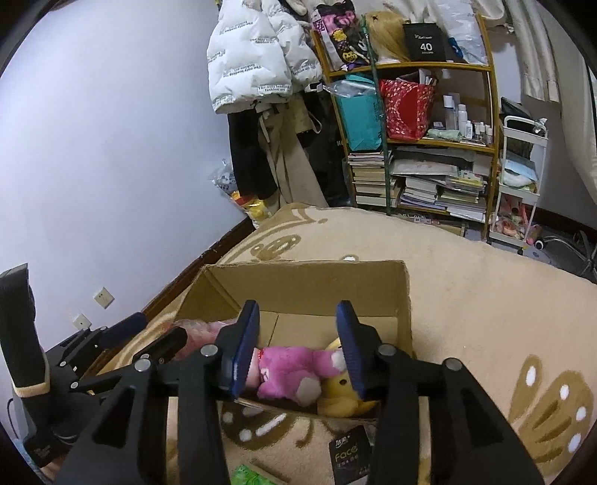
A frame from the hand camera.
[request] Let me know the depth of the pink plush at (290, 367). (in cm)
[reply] Roughly 18.3cm
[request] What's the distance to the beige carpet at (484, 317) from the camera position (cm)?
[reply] Roughly 22.5cm
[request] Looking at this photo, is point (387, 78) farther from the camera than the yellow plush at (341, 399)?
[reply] Yes
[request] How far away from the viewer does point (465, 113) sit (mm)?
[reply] Roughly 630mm
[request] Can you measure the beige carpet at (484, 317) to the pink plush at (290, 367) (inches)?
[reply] Roughly 10.4in
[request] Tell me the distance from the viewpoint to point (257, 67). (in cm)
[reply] Roughly 59.4cm
